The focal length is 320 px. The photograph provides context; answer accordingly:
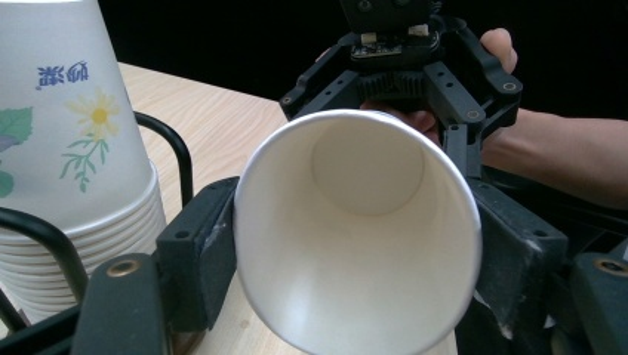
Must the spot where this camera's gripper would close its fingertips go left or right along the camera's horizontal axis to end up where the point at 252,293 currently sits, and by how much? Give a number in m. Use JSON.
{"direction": "left", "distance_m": 0.026}

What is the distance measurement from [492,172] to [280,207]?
34.9 centimetres

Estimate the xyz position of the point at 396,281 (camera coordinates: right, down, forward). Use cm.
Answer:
(2.5, 3.2, 9.9)

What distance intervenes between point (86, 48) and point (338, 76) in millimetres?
131

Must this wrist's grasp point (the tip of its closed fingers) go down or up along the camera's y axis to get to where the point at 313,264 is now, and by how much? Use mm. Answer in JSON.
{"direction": "down", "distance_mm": 22}

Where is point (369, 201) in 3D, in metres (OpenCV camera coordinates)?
(0.024, 0.011, 0.141)

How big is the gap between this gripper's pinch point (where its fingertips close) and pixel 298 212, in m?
0.018

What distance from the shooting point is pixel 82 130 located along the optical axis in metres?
0.113

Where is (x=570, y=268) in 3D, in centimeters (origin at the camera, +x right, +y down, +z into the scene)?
(5.1, 1.8, 6.4)

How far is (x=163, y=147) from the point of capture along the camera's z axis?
0.384 metres

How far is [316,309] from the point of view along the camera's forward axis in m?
0.095

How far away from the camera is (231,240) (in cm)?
8.5

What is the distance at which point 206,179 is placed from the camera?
0.348 m

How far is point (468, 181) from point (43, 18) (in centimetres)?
13.6

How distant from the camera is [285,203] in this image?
0.364 ft

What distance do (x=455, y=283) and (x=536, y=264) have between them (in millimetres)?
24

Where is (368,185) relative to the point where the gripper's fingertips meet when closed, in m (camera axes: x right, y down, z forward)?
(0.013, -0.004, 0.023)

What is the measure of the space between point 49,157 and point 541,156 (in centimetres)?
33.8

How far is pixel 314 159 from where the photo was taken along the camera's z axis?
13.5 cm

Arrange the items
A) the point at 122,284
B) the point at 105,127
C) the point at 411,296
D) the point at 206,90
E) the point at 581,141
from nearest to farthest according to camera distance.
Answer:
the point at 122,284, the point at 411,296, the point at 105,127, the point at 581,141, the point at 206,90

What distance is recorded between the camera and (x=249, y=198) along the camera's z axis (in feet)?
0.289

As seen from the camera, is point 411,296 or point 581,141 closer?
point 411,296

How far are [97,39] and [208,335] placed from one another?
0.182 meters

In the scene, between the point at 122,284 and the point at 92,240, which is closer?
the point at 122,284

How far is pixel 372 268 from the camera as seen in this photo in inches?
4.33

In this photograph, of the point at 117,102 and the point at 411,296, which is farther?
the point at 117,102

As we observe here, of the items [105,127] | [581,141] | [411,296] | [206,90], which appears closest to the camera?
[411,296]
